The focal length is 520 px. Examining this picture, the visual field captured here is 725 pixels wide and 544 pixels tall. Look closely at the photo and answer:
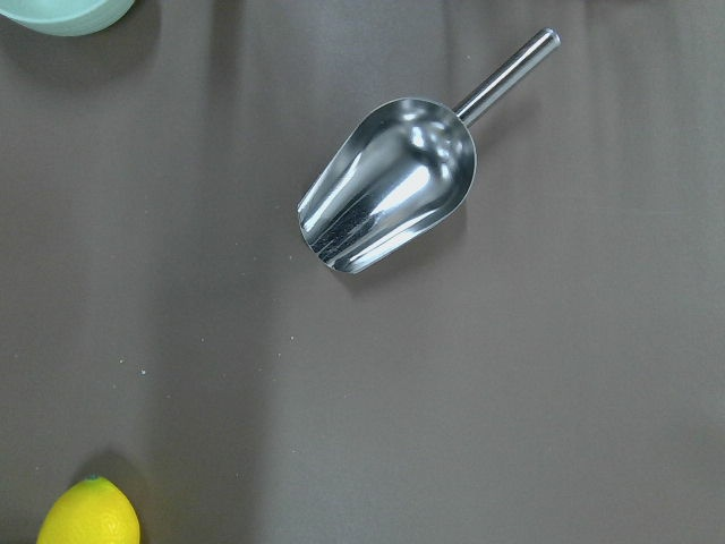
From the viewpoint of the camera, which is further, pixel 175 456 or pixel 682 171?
pixel 682 171

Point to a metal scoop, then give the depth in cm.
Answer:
(390, 187), 39.7 cm

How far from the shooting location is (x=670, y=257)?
0.42m

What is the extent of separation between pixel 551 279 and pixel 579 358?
0.216 feet

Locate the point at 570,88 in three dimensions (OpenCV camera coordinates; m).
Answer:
(0.172, -0.151, 0.436)

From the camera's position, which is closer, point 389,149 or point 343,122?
point 389,149

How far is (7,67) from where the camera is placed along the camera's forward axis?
1.408 ft

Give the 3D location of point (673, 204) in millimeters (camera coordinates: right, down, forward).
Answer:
(253, -54, 427)

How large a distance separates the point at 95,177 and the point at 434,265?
0.922 feet

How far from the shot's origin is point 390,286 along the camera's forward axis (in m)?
0.41

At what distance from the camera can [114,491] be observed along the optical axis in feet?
1.24

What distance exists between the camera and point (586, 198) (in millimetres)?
426

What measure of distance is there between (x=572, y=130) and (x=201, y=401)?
14.52 inches

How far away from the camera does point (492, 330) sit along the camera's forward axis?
0.41 meters

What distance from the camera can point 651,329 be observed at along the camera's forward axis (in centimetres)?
41.6

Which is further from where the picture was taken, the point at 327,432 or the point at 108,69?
the point at 108,69

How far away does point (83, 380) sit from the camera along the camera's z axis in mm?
404

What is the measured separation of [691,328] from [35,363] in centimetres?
51.6
